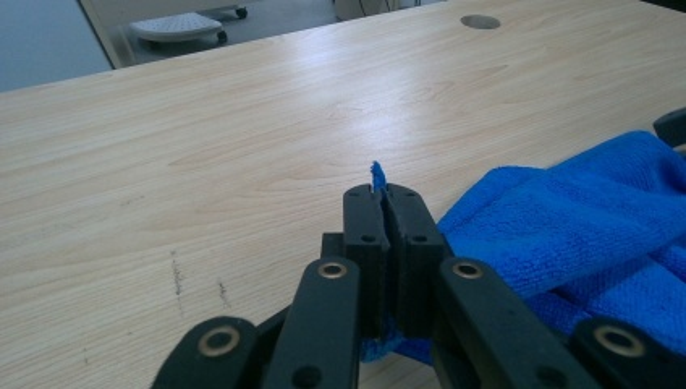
how far is the surface at (185, 240) from the surface at (25, 294) in real life
Use cm. A rough figure will do. Spell it out. Answer: Eight centimetres
From the camera's viewpoint, is the surface at (25, 294) closer in than the surface at (429, 284)? (yes/no) Answer: No
Is it the surface at (604, 123) or the surface at (135, 248) that's farther from the camera? Answer: The surface at (604, 123)
The surface at (643, 313) is how far from the camera in cm? A rough figure will do. Spell it out. Answer: Fifteen centimetres
how far away is the surface at (644, 120) from the camera in this shot
Use cm. A rough figure will do. Spell it out. Answer: Twenty-nine centimetres
